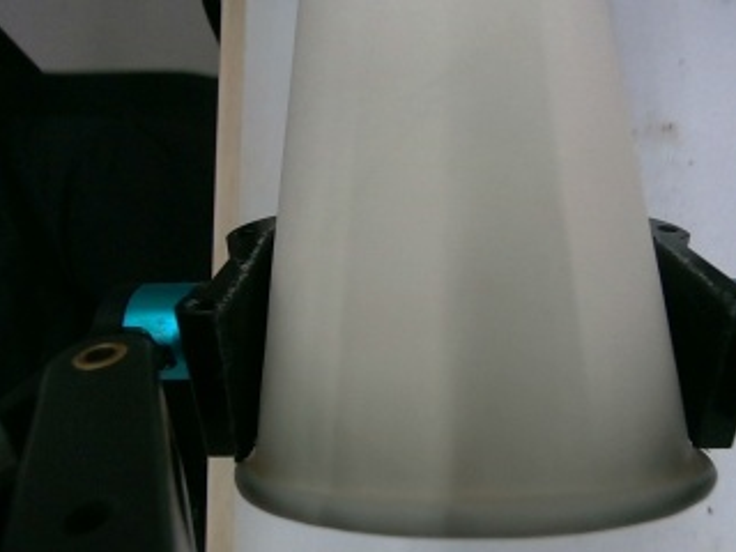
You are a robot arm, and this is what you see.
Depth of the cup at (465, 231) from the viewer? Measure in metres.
0.073 m
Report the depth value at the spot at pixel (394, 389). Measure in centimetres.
7.0 cm
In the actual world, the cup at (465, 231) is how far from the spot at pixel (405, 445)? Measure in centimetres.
3.1 cm
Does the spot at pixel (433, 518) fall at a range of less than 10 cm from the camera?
yes
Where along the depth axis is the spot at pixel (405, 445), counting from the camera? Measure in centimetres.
6.7 cm
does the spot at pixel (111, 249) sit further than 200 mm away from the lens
yes
